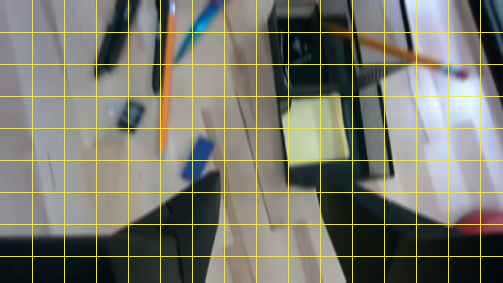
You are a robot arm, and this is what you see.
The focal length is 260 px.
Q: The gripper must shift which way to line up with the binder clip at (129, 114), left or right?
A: left
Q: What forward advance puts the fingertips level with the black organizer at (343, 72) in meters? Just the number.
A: 0.229
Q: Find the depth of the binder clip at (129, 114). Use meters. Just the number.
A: 0.274
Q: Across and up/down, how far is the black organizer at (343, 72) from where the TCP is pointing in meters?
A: right: 0.103; up: 0.024
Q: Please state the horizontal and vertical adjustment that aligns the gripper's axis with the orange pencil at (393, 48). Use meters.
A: right: 0.121; up: 0.054
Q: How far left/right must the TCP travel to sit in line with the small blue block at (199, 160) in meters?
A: left: 0.067
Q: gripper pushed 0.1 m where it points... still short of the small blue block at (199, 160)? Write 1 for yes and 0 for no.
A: 1
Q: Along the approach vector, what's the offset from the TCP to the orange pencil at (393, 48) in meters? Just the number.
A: 0.154
